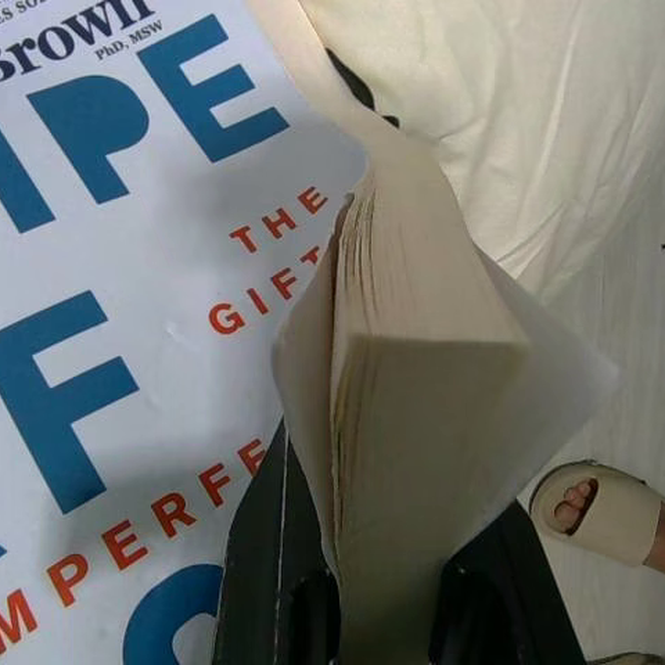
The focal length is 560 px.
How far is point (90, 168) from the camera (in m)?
0.133
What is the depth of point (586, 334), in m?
0.778
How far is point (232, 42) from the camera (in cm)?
14.9
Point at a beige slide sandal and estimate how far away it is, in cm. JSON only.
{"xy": [619, 520], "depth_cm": 68.0}
